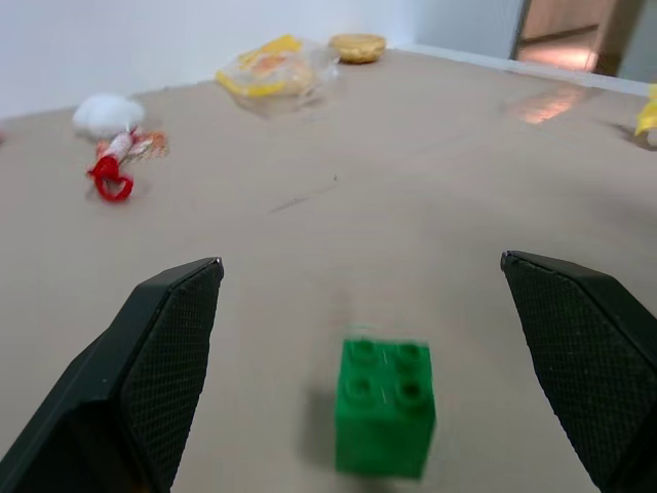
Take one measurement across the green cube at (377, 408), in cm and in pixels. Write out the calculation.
Actual span ≈ 3.1 cm
Edges: (334, 405), (435, 412)
Apparent span = √((435 - 334)² + (412 - 405)²) = 101 px
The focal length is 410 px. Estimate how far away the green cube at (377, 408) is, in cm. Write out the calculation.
Depth = focal length · actual span / apparent span = 410 · 3.1 / 101 = 12.6 cm
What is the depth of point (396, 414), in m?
0.123
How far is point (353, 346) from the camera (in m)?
0.139
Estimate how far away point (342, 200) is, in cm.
30.0
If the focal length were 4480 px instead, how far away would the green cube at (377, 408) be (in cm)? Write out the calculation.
Depth = focal length · actual span / apparent span = 4480 · 3.1 / 101 = 137.5 cm
